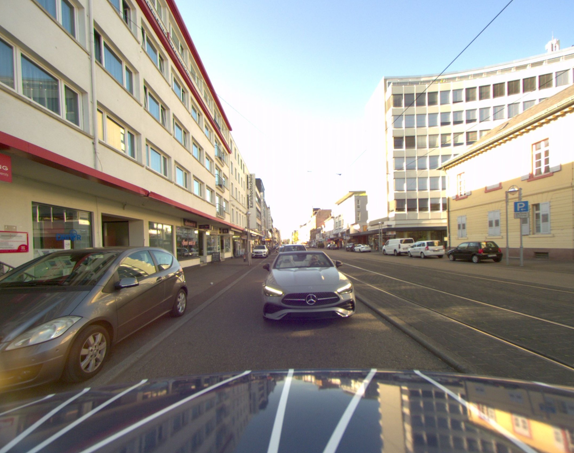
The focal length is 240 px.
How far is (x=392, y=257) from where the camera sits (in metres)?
25.7

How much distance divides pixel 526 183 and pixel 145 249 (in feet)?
78.3

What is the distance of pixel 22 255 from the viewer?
6079 mm

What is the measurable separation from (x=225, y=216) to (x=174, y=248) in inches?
497

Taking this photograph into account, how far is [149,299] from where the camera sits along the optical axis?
4.23 meters

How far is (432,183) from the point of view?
37345 millimetres

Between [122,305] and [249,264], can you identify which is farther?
[249,264]

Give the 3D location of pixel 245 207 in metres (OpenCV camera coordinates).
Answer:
(-6.85, -3.09, 41.84)

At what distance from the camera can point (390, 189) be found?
1539 inches

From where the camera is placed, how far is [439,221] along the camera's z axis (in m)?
36.8

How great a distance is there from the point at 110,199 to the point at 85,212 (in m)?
0.82

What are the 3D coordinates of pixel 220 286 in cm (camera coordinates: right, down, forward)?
(-283, 258, 1036)

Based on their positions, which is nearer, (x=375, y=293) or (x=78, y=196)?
(x=375, y=293)

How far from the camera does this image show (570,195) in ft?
46.1

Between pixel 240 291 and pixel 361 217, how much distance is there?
52454 mm

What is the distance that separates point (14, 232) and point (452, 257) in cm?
2265

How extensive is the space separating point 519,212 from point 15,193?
67.4ft

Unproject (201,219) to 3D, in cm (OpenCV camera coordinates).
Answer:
(-544, -39, 1591)

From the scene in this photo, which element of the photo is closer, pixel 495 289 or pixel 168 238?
pixel 495 289

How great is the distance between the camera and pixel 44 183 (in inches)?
249

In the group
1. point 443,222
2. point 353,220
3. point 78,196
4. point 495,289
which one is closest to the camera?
point 495,289

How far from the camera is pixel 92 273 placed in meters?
4.51

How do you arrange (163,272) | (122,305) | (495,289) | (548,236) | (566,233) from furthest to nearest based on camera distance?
(548,236), (566,233), (495,289), (163,272), (122,305)
